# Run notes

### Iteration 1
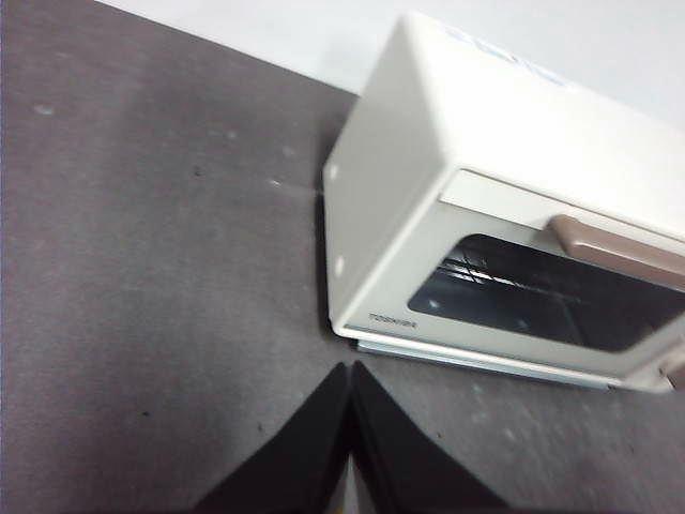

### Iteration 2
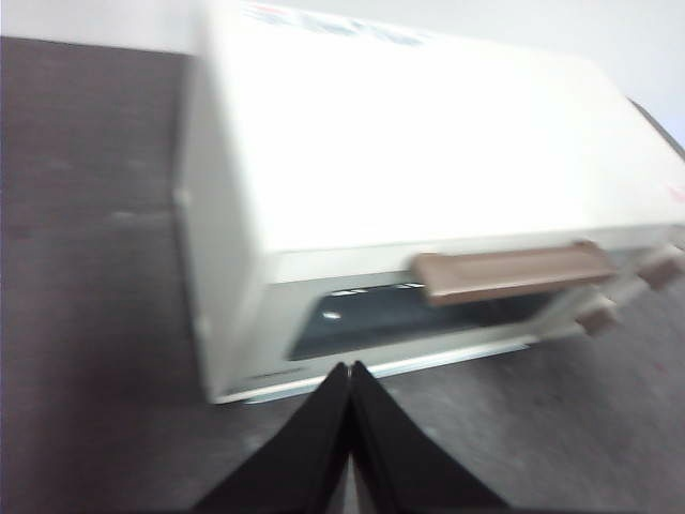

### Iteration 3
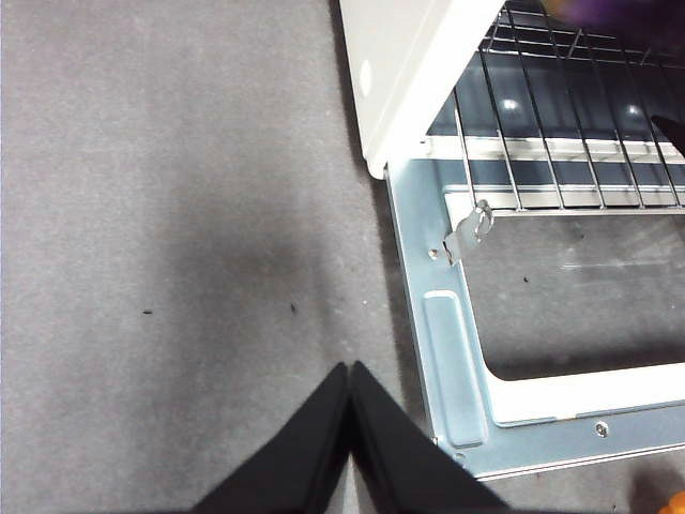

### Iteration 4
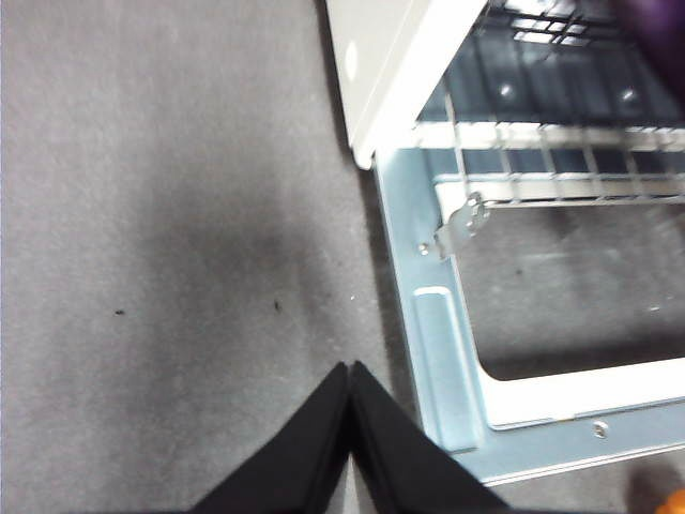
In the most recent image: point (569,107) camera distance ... 301 mm
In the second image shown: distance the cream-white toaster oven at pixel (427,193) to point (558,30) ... 620 mm
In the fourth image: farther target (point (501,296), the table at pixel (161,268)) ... point (501,296)
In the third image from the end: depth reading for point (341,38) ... 336 mm
